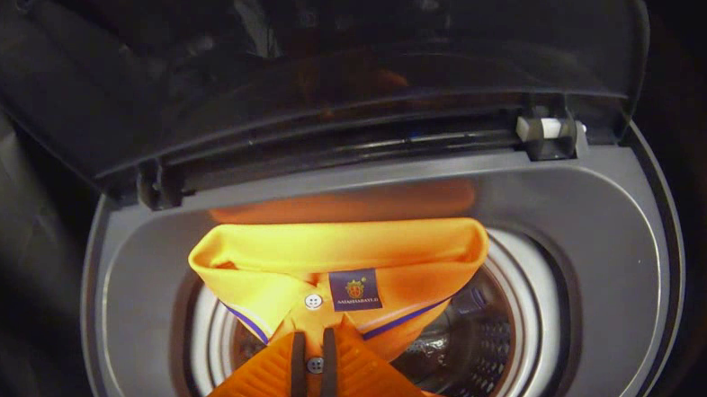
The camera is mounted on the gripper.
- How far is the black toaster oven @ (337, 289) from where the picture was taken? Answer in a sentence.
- I can't tell, because I don't see any black toaster oven.
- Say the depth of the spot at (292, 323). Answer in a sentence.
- Its depth is about 132 mm.
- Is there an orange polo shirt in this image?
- yes
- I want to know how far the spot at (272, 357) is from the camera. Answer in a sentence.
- That's 103 mm.
